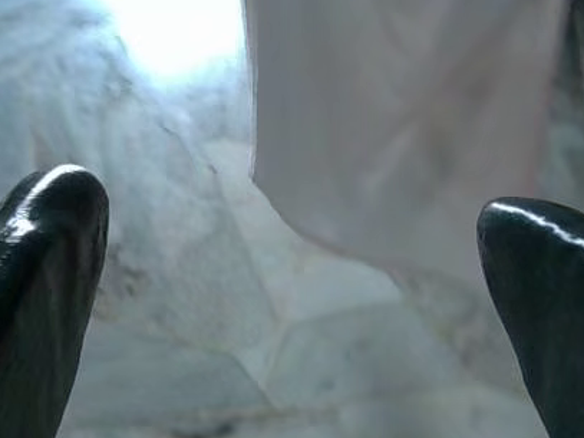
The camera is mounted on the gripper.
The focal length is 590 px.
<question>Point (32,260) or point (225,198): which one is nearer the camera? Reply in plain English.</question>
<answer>Of point (225,198) and point (32,260), the one nearer the lens is point (32,260).</answer>
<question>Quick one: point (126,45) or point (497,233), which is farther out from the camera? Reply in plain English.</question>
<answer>Measured from the camera, the farther of point (497,233) and point (126,45) is point (126,45).</answer>
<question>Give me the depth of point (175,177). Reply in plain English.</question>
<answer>From the lens, point (175,177) is about 0.991 meters away.</answer>
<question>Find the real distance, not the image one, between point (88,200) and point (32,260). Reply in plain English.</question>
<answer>distance from point (88,200) to point (32,260) is roughly 0.020 meters</answer>
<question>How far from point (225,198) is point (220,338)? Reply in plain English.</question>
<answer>The actual distance between point (220,338) and point (225,198) is close to 0.239 meters.</answer>
